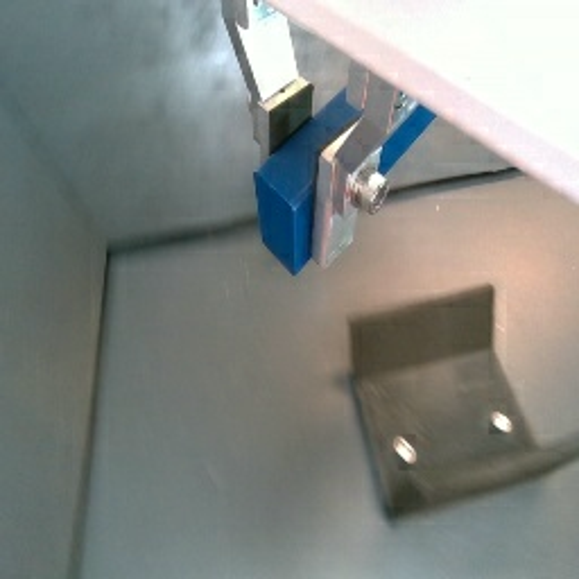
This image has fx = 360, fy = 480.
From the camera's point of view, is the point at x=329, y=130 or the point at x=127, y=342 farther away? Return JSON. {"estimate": "point at x=127, y=342"}
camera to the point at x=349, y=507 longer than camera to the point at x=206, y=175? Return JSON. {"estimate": false}
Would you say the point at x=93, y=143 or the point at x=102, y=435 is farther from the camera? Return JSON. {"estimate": "point at x=93, y=143"}
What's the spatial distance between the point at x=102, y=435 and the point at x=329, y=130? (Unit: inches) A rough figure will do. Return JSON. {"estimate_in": 10}
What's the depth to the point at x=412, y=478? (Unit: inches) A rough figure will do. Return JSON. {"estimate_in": 10}
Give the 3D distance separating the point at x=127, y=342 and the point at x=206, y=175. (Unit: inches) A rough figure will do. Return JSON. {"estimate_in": 5}
